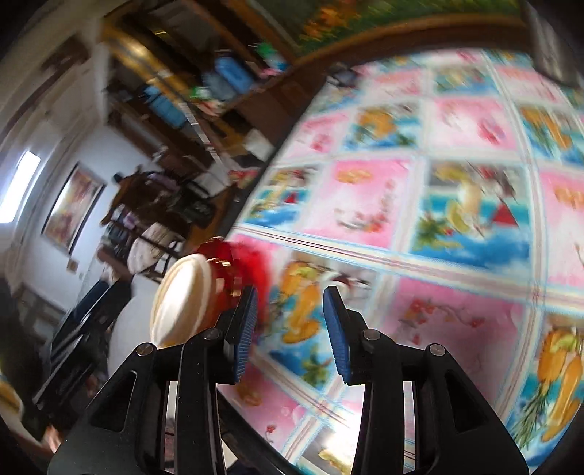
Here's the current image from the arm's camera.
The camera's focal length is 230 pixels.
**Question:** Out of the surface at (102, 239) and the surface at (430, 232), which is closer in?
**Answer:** surface at (430, 232)

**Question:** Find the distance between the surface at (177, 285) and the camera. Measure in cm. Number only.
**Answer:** 29.2

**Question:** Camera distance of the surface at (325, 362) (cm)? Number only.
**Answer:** 18.2

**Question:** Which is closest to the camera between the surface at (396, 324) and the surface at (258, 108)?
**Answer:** surface at (396, 324)

